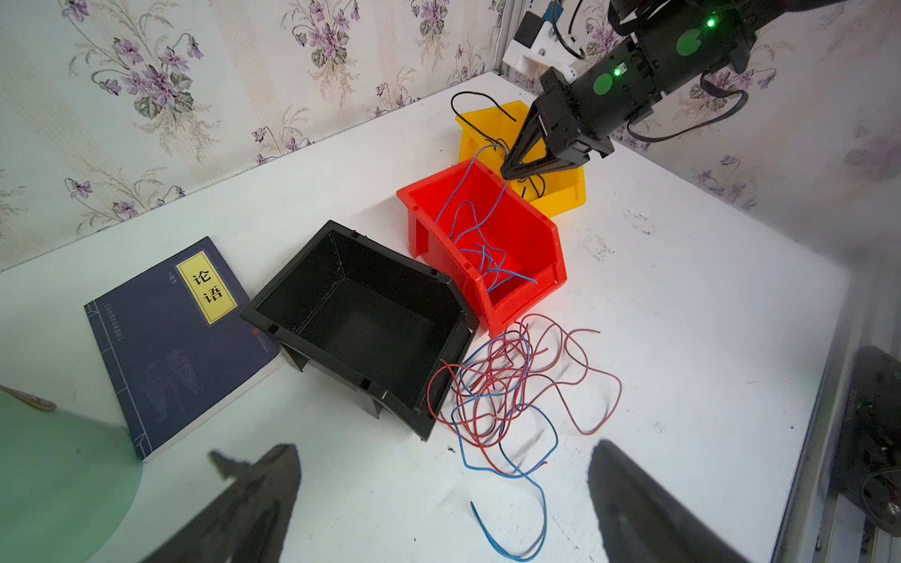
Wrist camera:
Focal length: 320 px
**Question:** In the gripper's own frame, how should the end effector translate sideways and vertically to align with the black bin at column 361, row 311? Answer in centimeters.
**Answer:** Left: 9.3 centimeters; down: 10.4 centimeters.

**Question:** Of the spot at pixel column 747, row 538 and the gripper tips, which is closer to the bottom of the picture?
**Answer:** The spot at pixel column 747, row 538.

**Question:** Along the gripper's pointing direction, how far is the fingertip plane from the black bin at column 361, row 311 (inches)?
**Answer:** About 9.4 inches.

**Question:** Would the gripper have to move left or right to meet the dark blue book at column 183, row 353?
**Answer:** Left.

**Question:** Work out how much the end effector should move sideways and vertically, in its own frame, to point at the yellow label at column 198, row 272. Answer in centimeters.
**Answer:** Left: 27.7 centimeters; down: 6.8 centimeters.

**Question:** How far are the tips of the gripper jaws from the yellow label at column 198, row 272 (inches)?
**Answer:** About 15.1 inches.

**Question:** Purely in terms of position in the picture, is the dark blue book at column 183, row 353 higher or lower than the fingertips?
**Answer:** Higher.

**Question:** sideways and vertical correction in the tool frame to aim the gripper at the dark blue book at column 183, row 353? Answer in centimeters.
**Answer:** Left: 25.5 centimeters; down: 11.3 centimeters.

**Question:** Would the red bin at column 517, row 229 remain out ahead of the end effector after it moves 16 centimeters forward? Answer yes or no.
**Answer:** Yes.

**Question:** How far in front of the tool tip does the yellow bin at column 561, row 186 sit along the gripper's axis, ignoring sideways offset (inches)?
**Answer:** About 16.2 inches.

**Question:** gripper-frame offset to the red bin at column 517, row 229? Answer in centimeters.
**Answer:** Right: 8.9 centimeters; down: 3.8 centimeters; forward: 30.8 centimeters.

